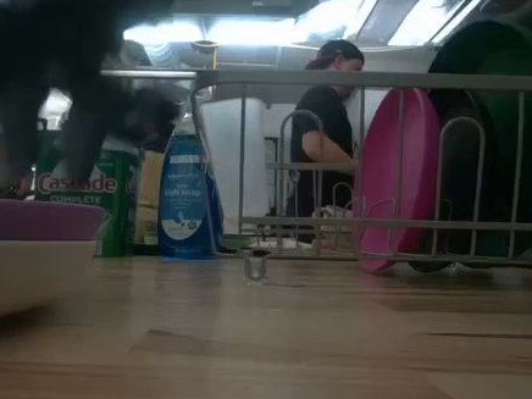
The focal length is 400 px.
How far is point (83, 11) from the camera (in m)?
0.237
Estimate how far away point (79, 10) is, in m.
0.237
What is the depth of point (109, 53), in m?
0.262
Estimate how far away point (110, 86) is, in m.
0.247
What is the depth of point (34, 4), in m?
0.224
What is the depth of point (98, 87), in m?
0.264
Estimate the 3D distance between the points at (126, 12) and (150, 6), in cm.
1.9
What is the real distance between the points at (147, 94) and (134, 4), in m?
0.077
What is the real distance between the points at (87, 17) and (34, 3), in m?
0.030
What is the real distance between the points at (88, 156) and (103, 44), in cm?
7.8
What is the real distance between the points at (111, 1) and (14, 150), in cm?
10.0
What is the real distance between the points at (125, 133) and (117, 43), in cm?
7.5
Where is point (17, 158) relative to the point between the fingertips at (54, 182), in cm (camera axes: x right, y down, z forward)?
-1.5, -1.2, -0.9
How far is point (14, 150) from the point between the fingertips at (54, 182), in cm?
2.5
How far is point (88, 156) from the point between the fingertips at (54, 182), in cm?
2.6
